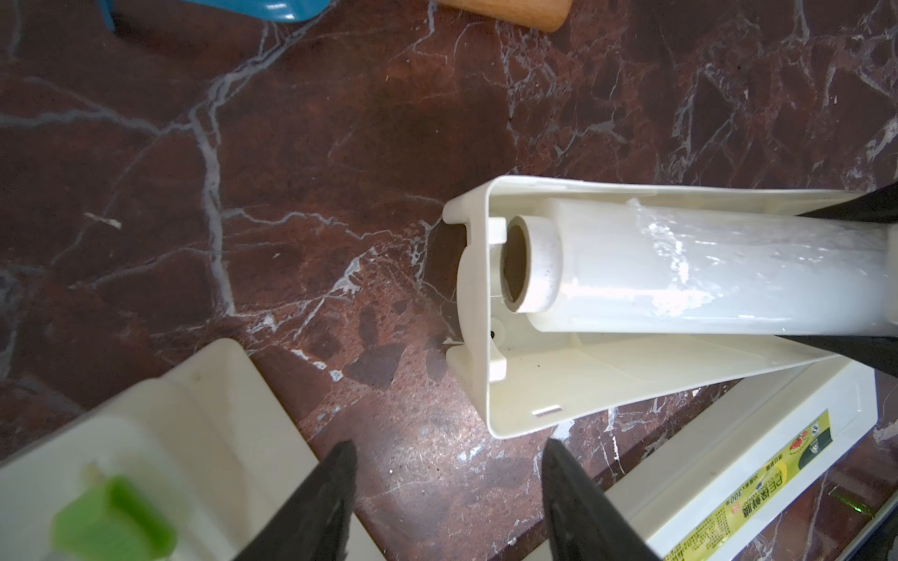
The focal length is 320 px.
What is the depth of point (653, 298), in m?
0.119
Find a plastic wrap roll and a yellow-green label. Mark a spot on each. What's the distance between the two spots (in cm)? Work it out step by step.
Plastic wrap roll: pixel (631, 267), depth ≈ 11.6 cm
Yellow-green label: pixel (749, 497), depth ≈ 22.3 cm
Offset in the image plane ≈ 21.0 cm
Depth offset = 22.3 - 11.6 = 10.7 cm
Straight-line distance = √(offset in the image plane² + depth offset²) = √(21.0² + 10.7²) = 23.6 cm
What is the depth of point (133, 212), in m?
0.130
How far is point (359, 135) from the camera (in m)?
0.152
